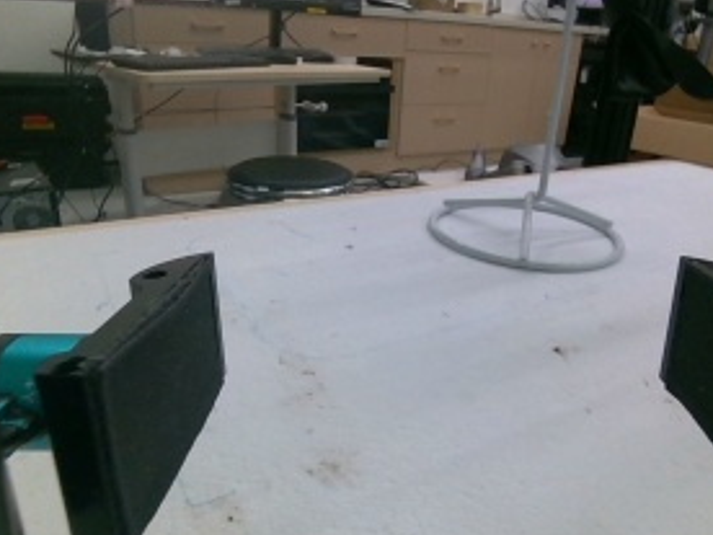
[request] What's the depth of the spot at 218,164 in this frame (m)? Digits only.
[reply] 1.941
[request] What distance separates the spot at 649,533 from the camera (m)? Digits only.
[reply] 0.163
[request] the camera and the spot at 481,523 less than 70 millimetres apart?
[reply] No.
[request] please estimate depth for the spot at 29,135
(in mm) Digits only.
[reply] 2351
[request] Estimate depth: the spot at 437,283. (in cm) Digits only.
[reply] 32.1
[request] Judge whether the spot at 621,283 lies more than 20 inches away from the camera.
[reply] No.
